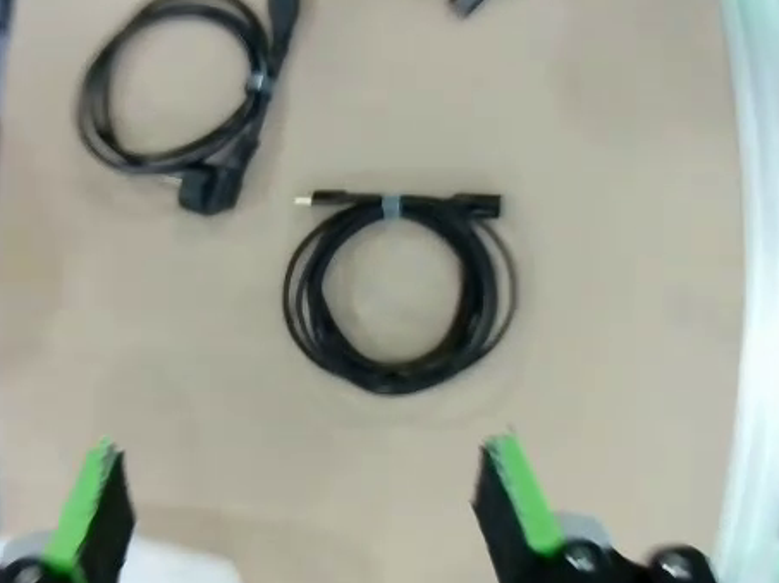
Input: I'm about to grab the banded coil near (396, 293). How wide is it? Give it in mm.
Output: 160 millimeters
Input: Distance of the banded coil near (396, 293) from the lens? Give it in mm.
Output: 423 millimeters
